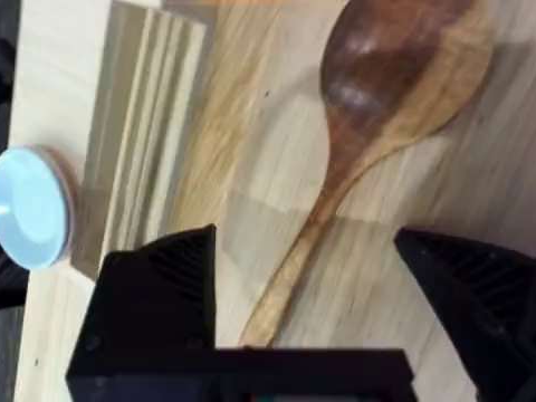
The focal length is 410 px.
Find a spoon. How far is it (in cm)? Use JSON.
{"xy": [388, 67], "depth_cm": 18.7}
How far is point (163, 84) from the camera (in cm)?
24.0
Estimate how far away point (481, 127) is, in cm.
18.2
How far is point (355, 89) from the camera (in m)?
0.20
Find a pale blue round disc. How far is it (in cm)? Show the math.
Pixel: (28, 208)
Edge pixels: (10, 149), (45, 267)
Span in the image = √((45 - 10)² + (267 - 149)²) = 123 px
Real span ≈ 7.8 cm
Depth = focal length · real span / span in the image = 410 · 7.8 / 123 = 26.0 cm
